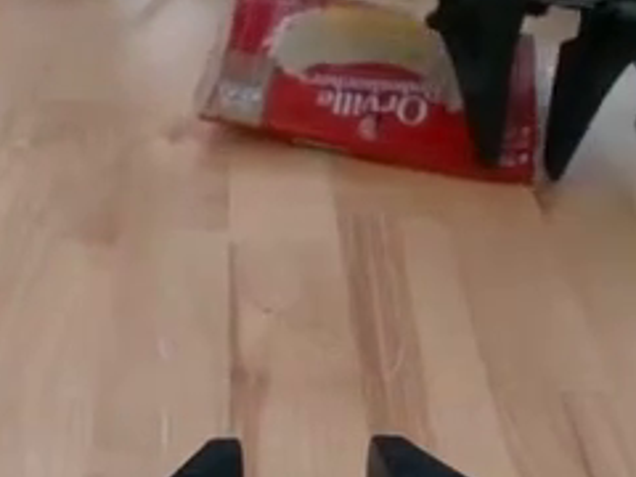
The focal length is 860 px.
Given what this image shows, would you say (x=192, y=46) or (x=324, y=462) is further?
(x=192, y=46)

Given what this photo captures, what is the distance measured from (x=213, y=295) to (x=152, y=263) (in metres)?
0.031

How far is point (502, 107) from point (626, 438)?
169 mm

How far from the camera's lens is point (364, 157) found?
16.91 inches

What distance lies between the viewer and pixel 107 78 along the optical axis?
46.3cm

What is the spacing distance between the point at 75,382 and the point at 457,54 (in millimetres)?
226

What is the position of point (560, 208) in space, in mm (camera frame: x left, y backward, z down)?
(-111, -416, -13)

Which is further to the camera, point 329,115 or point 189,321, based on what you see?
point 329,115

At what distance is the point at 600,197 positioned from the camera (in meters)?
0.426

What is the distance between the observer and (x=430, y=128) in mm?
426

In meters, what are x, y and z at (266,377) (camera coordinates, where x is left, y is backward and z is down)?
(0.019, -0.311, 0.051)

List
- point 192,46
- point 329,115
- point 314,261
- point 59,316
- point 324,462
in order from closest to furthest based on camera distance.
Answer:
point 324,462 < point 59,316 < point 314,261 < point 329,115 < point 192,46

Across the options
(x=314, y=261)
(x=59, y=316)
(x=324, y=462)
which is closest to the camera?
(x=324, y=462)

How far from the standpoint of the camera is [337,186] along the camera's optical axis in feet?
1.338

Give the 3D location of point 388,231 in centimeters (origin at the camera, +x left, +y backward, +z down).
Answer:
(-3.0, -38.7, -0.2)

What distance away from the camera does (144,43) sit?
49.6 centimetres

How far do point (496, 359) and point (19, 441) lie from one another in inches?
7.03

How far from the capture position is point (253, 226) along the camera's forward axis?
37.7 cm

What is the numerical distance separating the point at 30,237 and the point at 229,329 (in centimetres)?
9.8

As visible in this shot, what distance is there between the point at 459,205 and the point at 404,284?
0.065 m

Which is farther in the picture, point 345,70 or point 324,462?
point 345,70

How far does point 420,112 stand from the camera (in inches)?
16.89

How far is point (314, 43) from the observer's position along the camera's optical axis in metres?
0.439
